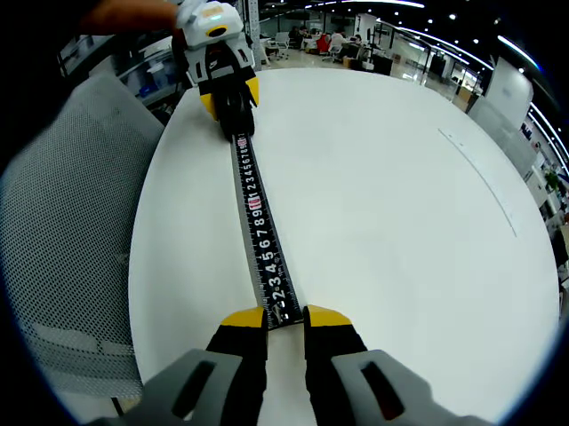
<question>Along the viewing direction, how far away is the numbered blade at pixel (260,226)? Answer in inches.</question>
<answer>6.0</answer>
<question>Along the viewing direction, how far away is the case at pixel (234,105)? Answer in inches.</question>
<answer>8.0</answer>
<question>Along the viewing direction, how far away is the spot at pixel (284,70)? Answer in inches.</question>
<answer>18.3</answer>
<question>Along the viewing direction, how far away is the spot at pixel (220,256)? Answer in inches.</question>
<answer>5.9</answer>
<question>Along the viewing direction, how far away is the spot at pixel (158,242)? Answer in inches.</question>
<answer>6.2</answer>
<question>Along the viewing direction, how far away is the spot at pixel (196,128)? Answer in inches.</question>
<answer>10.5</answer>
